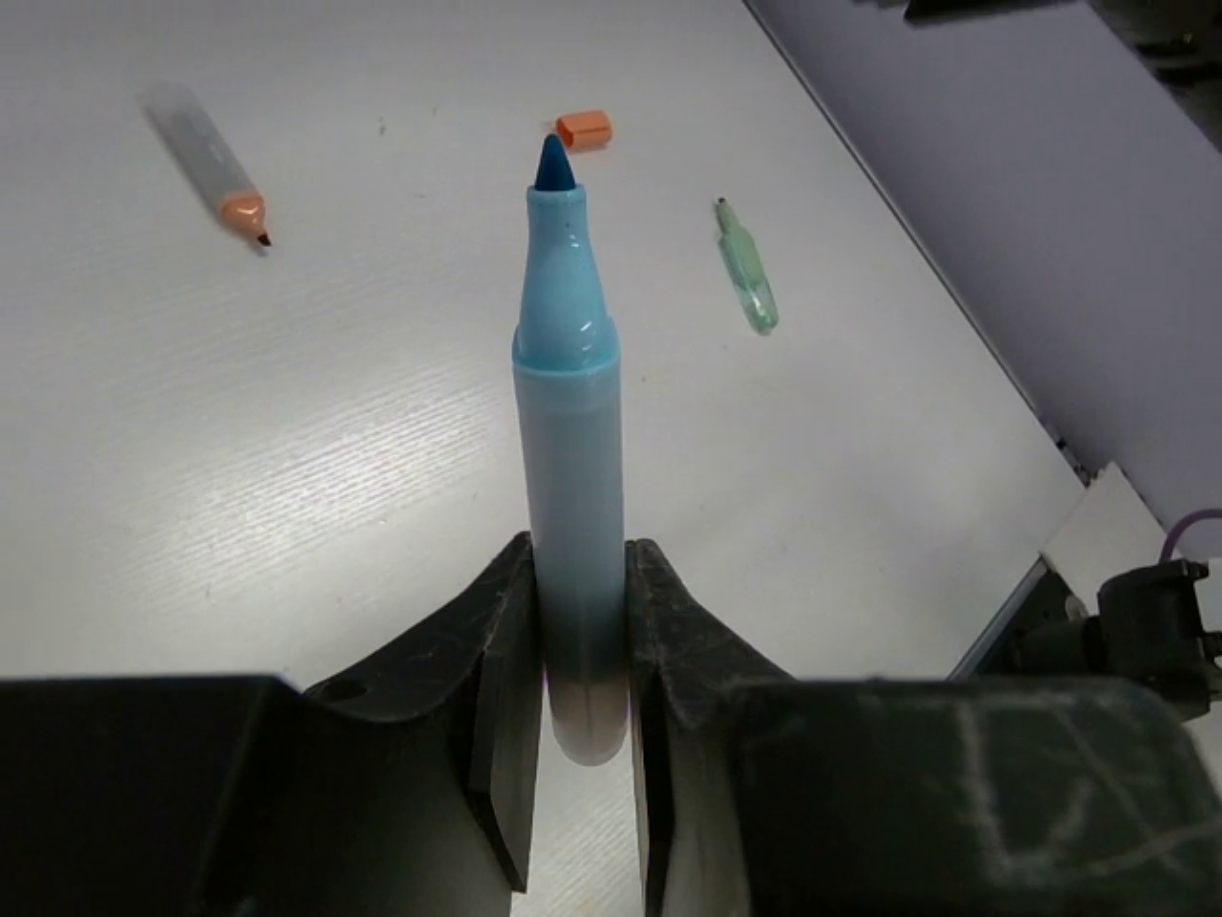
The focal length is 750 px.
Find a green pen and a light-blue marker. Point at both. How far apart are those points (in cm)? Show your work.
Green pen: at (736, 243), depth ≈ 57.1 cm
Light-blue marker: at (566, 342), depth ≈ 9.3 cm
Difference in the image plane ≈ 18.5 cm
Depth difference = 57.1 - 9.3 = 47.8 cm
Total distance = √(difference in the image plane² + depth difference²) = √(18.5² + 47.8²) = 51.3 cm
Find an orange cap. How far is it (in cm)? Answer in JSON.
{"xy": [583, 128], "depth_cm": 53.2}
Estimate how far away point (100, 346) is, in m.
0.339
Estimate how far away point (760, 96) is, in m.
0.686
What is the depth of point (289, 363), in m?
0.379
